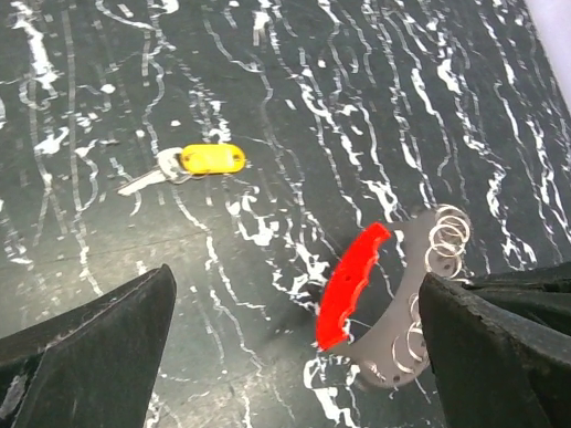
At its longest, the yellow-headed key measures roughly 4.9 cm.
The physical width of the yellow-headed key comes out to 2.2 cm.
